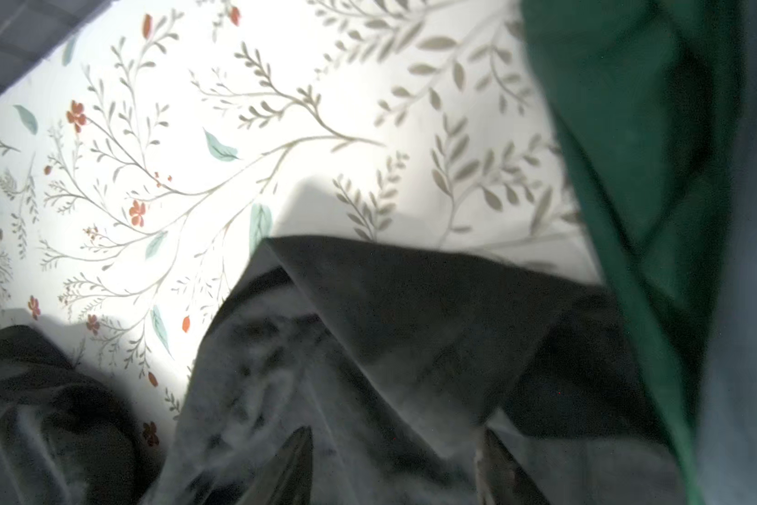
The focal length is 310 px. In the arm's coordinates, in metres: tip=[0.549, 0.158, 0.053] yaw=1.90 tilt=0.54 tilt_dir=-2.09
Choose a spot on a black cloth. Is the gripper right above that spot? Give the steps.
Black cloth: pixel (381, 346)
Going straight down, the gripper lands at: (403, 426)
Error right in the picture ≈ -0.009 m
Error up in the picture ≈ 0.024 m
Picture right, in the arm's axes = (cos(yaw), sin(yaw)) = (cos(1.90), sin(1.90)) = (-0.323, 0.946)
Picture up, in the arm's axes = (-sin(yaw), cos(yaw)) = (-0.946, -0.323)
Move = error right · picture right + error up · picture up = -0.009 · (-0.323, 0.946) + 0.024 · (-0.946, -0.323) = (-0.020, -0.016) m
Goal = tip + move = (0.549, 0.158) + (-0.020, -0.016) = (0.529, 0.142) m
Length of the move = √((-0.020)² + (-0.016)²) = 0.026 m
Lined up (within 0.02 m)? 0.026 ≥ 0.02, so no
